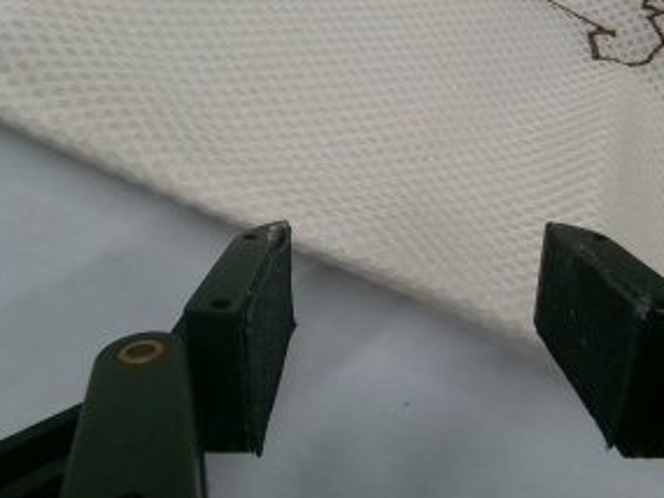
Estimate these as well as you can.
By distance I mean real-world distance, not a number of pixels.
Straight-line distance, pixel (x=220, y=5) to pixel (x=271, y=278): 10.8 centimeters.
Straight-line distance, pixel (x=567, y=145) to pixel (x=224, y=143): 11.3 centimeters.
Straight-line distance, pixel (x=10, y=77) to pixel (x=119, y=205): 4.2 centimeters.
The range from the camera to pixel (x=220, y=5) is 15.8 centimeters.
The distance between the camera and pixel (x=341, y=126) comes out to 15.5 centimeters.
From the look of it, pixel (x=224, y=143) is 14.6 centimeters from the camera.
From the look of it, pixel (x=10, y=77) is 13.4 centimeters from the camera.
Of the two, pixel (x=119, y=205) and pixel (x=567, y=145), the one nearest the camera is pixel (x=119, y=205).
